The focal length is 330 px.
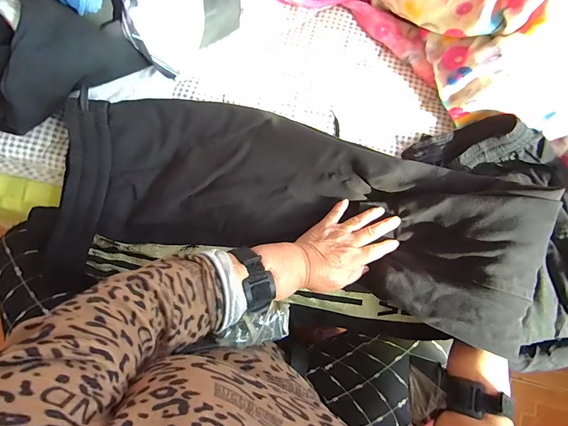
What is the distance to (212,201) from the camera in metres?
0.440

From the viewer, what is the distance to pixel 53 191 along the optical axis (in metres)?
0.465

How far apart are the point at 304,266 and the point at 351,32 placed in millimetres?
379

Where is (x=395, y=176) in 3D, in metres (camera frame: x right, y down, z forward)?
(0.150, -0.049, 0.431)

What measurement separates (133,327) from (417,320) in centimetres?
33.0

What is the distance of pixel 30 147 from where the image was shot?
1.523ft

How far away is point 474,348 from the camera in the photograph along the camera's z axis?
0.366 metres

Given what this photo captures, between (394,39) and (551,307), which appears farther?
(394,39)

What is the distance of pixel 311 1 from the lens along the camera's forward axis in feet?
1.598

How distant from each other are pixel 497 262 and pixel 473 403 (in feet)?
0.510

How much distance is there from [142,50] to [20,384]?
372 mm

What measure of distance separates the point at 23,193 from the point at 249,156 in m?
0.320

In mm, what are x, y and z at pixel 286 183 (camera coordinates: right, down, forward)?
(4, -40, 438)

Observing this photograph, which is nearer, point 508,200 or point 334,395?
point 508,200

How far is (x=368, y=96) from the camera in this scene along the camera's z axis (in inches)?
19.42

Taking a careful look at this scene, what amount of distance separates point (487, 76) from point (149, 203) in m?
0.468

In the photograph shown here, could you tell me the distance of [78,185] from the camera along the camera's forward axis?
0.420m

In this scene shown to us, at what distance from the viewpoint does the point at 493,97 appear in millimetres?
415

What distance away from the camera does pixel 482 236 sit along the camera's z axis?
378mm

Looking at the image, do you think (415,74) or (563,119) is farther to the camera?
(415,74)

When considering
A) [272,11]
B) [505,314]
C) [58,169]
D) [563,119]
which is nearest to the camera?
[505,314]

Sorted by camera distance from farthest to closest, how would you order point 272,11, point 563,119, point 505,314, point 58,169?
point 272,11, point 58,169, point 563,119, point 505,314

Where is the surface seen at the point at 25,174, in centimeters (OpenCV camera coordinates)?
(-35.7, -5.3, 46.7)
